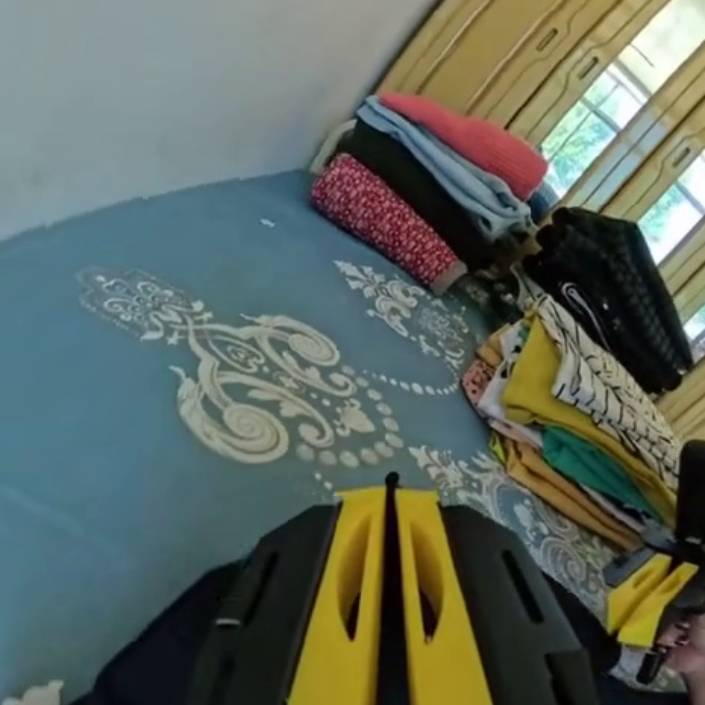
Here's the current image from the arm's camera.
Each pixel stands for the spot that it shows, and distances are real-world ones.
range the spot at pixel (73, 435) to the spot at pixel (637, 253): 1068 millimeters
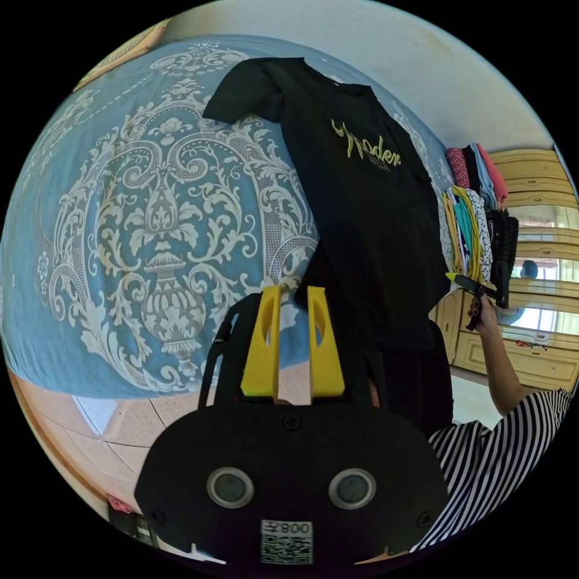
range the spot at pixel (154, 375) to the spot at pixel (189, 243): 172 millimeters
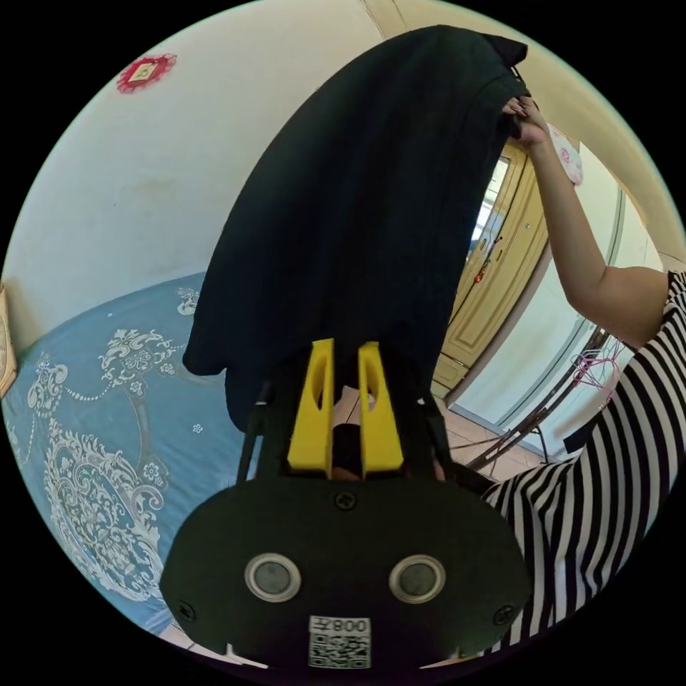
range the spot at pixel (488, 471) to the spot at pixel (521, 319): 1348 millimeters
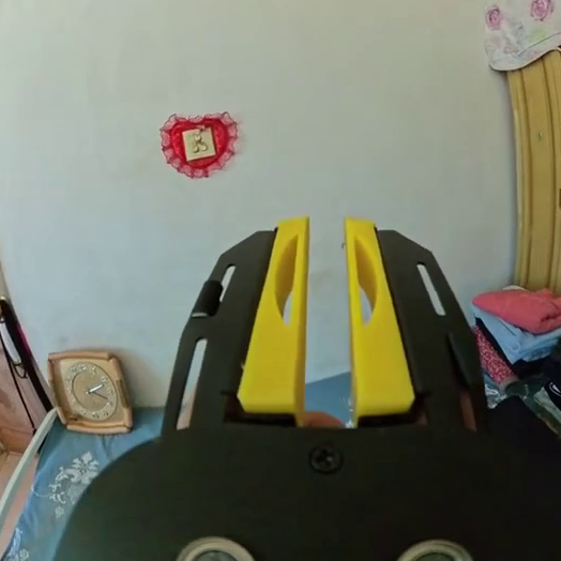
range the spot at pixel (342, 166) to the spot at pixel (165, 173): 769 millimeters
